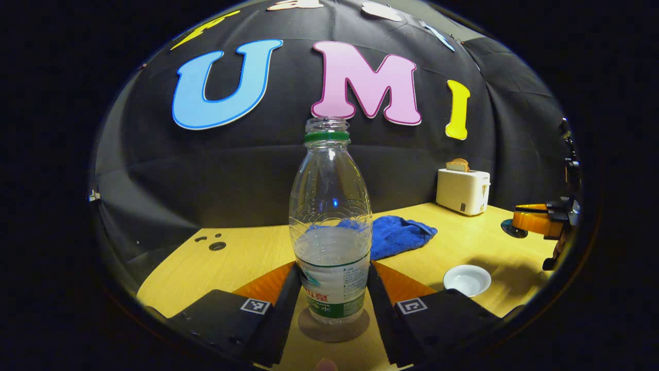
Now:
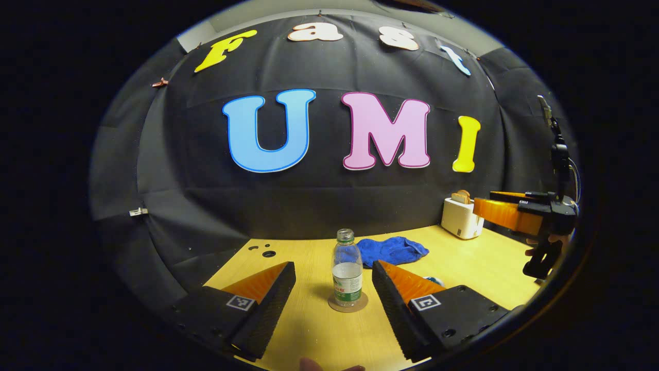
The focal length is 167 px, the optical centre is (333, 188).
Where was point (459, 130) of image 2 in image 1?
[449, 93]
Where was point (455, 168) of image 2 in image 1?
[448, 132]
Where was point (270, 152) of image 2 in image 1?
[216, 103]
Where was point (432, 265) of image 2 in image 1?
[444, 249]
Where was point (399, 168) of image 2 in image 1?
[385, 124]
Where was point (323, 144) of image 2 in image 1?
[285, 90]
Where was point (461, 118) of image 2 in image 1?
[450, 82]
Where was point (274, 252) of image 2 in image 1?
[224, 244]
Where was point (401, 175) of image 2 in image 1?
[388, 133]
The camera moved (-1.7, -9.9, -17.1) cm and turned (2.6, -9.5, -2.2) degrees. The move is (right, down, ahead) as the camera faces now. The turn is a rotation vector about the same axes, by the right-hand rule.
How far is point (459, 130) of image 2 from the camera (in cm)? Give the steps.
Match in image 1: (449, 93)
Lens distortion: too large to triangulate
Depth by eye ~ 53.9 cm
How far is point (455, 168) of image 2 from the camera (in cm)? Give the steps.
Match in image 1: (448, 132)
Lens distortion: too large to triangulate
Depth by eye ~ 60.3 cm
